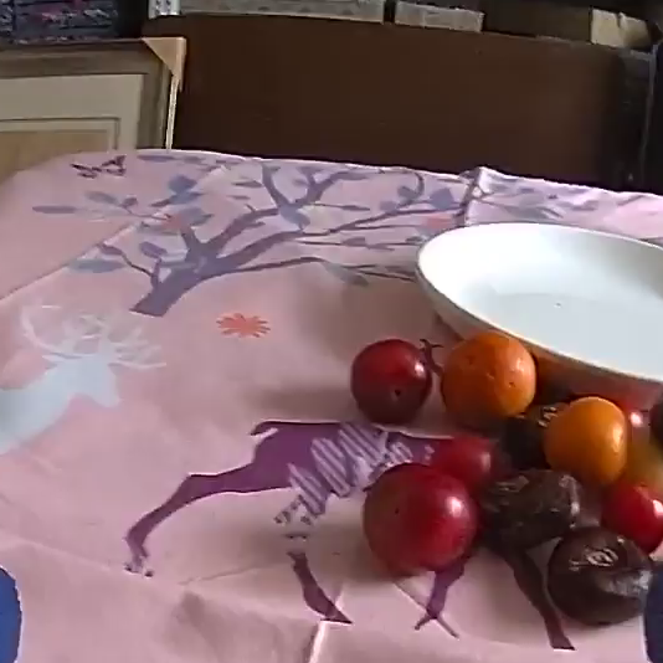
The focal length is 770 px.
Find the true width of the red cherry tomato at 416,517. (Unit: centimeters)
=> about 4.1cm
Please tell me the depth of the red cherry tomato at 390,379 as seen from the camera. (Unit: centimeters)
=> about 36.1cm
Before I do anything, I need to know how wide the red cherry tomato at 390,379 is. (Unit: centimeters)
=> about 3.9cm
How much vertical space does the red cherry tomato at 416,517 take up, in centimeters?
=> about 3.0cm
